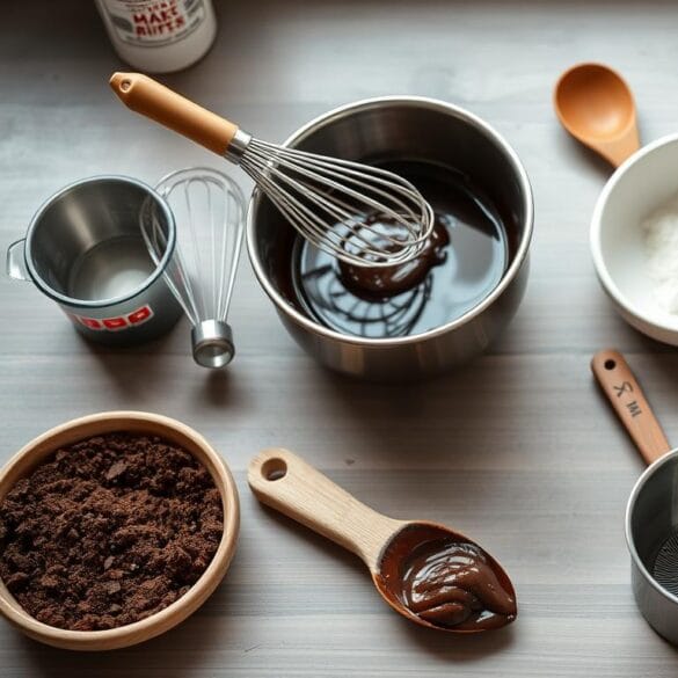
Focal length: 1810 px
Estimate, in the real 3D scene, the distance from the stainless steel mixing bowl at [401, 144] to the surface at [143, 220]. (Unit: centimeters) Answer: About 17.9 cm.
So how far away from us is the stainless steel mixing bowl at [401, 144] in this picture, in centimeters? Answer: About 121.5 cm.
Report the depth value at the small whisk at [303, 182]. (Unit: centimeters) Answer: About 118.4 cm.
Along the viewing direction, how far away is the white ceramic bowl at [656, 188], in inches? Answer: About 49.0 in.
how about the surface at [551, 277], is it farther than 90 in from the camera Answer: No.
